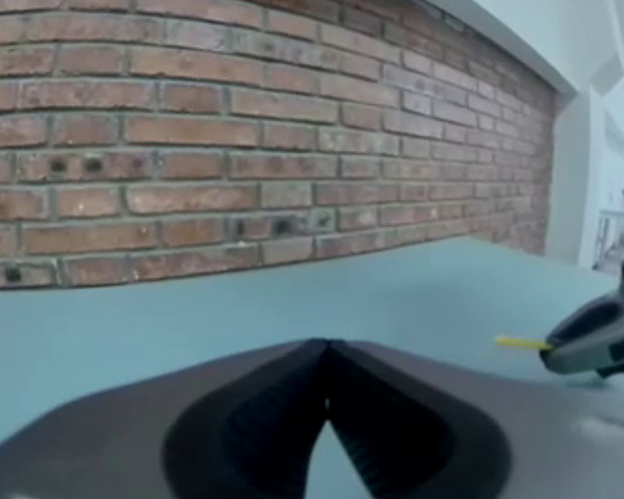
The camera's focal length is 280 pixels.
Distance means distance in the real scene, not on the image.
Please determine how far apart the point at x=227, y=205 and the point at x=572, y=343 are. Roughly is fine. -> 20 inches
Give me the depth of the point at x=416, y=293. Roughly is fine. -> 19 inches
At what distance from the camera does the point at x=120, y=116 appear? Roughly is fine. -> 15 inches
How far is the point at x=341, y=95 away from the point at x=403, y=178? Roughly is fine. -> 10 inches
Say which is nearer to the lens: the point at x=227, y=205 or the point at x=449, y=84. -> the point at x=227, y=205
